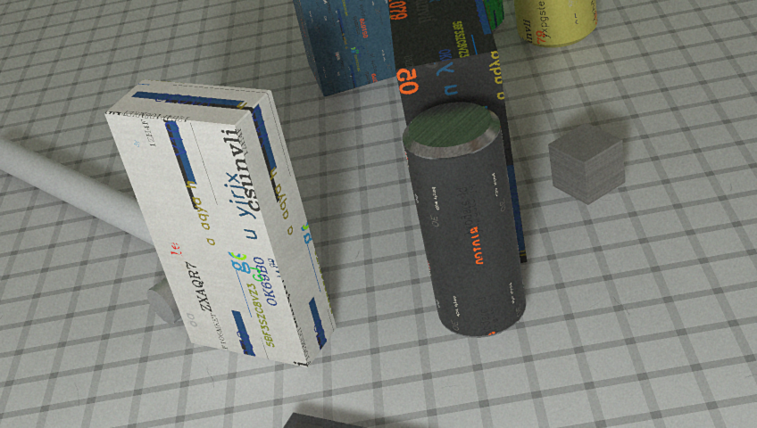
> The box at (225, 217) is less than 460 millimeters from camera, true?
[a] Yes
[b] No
b
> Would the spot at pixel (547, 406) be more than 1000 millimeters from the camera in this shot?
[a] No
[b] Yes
a
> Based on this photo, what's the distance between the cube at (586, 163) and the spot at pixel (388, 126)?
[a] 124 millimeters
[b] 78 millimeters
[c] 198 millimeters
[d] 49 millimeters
c
